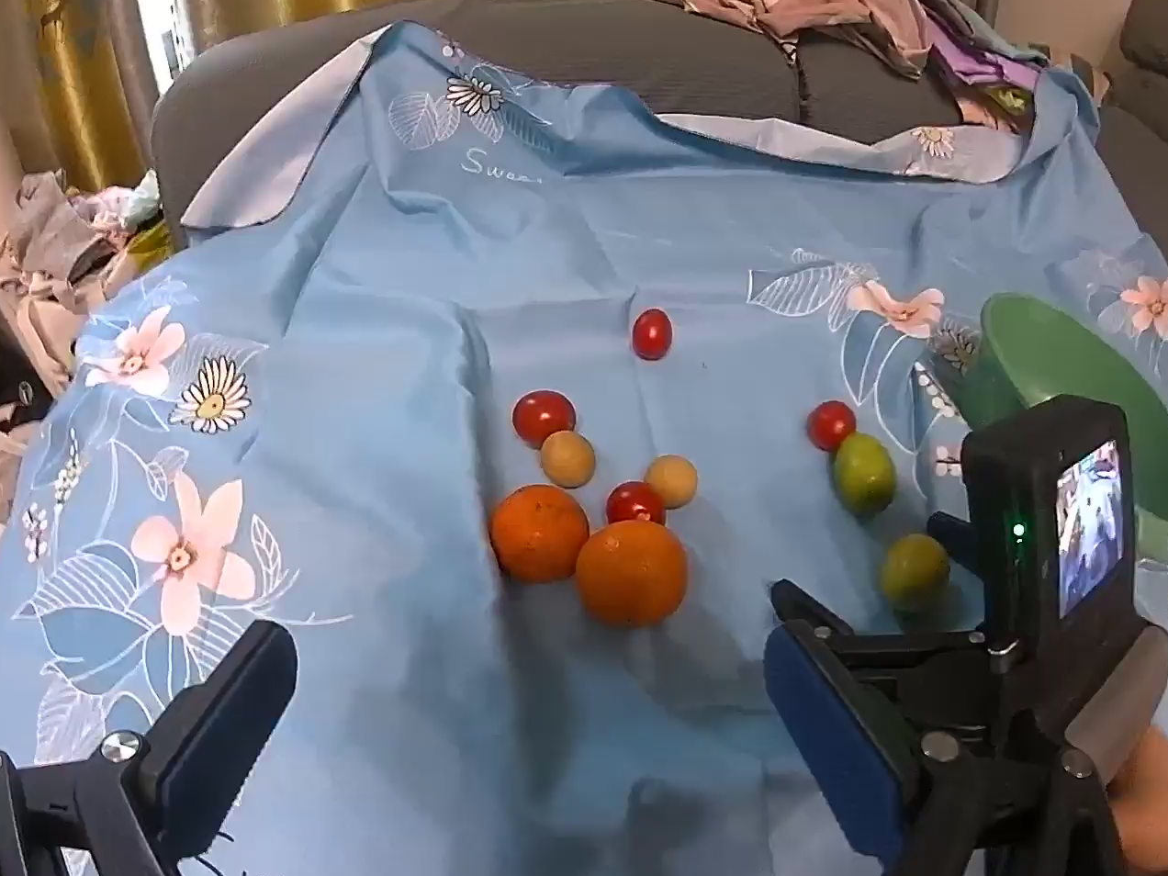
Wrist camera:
### In the camera's image, would moving the green fruit @ (x=864, y=477) straight to the right head it toward the brighter orange @ (x=634, y=564)?
no

### To fix the centring error on the green fruit @ (x=864, y=477), should the camera be rotated left or right?
right

